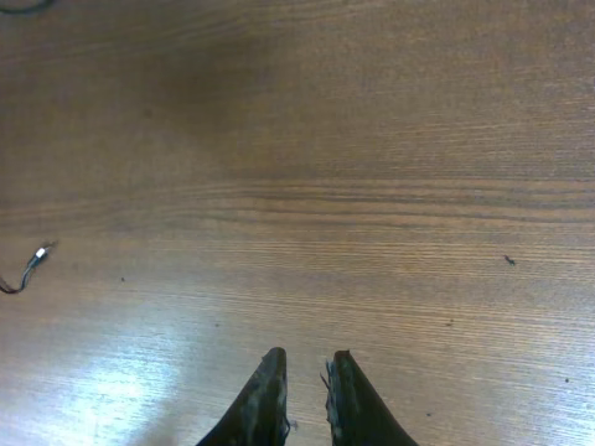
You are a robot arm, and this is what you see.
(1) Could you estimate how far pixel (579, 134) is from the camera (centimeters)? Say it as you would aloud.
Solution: twenty-six centimetres
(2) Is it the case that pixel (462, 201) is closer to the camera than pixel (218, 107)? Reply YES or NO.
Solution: YES
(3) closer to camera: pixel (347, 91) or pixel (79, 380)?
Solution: pixel (347, 91)
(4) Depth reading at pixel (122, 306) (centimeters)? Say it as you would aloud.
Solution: forty-two centimetres
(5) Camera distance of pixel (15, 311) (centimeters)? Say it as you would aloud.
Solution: forty-eight centimetres
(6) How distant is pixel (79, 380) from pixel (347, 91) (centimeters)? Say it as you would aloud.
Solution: forty-one centimetres
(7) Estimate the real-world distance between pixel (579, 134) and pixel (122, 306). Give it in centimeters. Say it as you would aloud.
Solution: forty-three centimetres
